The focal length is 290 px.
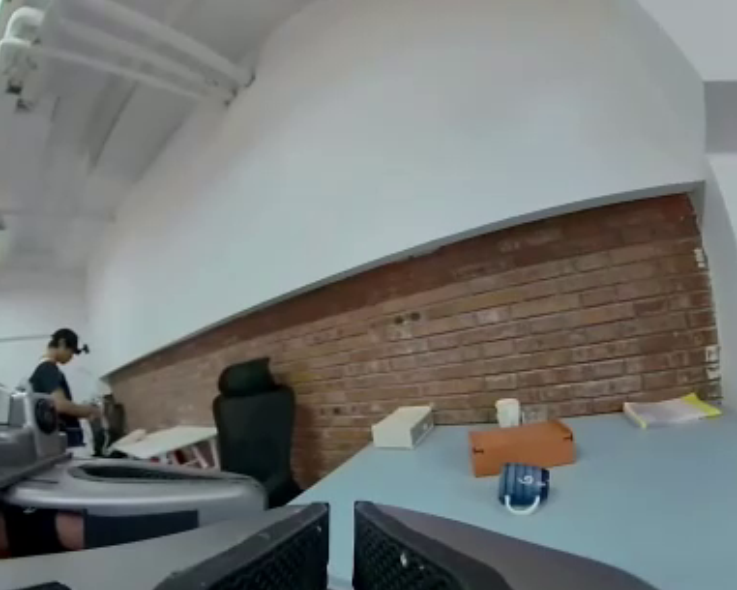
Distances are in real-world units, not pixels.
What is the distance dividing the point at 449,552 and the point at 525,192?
1016 mm

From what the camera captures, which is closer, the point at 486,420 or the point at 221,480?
the point at 221,480

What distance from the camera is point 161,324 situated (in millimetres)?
1955

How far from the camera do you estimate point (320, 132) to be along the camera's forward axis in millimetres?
1272

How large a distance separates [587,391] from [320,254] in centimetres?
111.5

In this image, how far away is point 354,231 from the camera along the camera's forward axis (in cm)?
115.5

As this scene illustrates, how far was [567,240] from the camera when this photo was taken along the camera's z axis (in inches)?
36.33

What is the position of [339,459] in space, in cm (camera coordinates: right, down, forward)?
(-12.8, 78.8, 124.9)

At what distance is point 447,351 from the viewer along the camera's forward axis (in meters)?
1.08

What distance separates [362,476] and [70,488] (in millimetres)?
782

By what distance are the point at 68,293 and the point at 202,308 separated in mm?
3727

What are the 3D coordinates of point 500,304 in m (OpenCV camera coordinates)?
(0.464, 0.022, 1.012)

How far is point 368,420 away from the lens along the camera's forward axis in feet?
3.95

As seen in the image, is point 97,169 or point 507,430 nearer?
point 507,430

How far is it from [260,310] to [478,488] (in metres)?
1.39

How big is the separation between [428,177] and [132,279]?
2744 mm

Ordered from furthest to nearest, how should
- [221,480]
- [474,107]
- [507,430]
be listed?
[474,107], [507,430], [221,480]

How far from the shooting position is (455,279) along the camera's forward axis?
43.08 inches

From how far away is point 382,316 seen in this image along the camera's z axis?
1220mm

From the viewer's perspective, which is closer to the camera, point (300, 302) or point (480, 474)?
point (480, 474)

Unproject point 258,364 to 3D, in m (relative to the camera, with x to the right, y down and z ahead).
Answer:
(-0.541, 0.331, 1.334)

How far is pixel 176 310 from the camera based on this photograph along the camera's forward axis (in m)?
1.82

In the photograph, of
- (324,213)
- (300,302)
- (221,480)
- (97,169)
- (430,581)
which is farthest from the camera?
(97,169)
